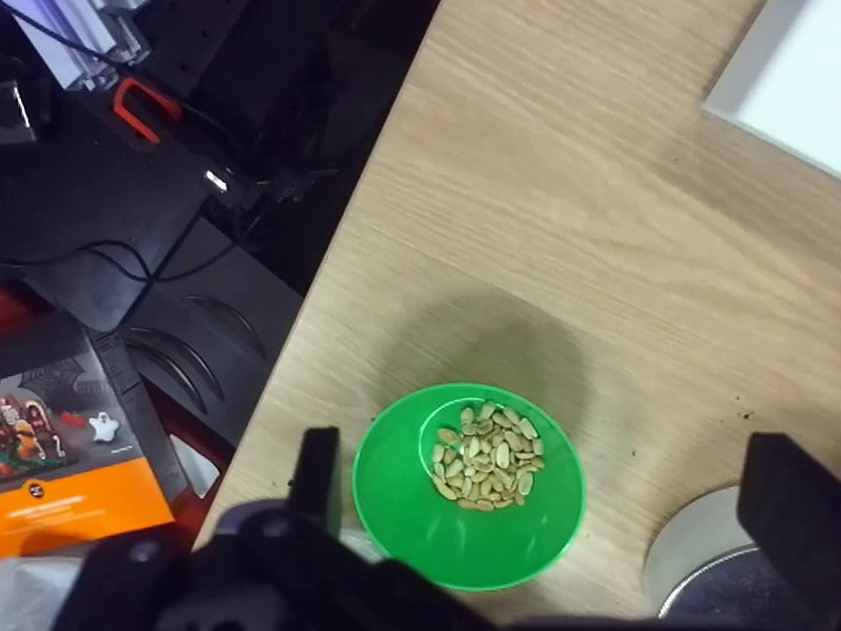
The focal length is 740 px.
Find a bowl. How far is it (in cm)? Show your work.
Location: (410, 504)
Opposite edges: (370, 425), (569, 544)
Apparent size = √((569 - 370)² + (544 - 425)²) = 232 px
True size ≈ 15.8 cm
Distance = focal length × true size / apparent size = 740 × 15.8 / 232 = 50.4 cm
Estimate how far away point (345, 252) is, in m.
0.53
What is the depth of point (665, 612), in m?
0.50
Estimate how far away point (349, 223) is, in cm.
51.7
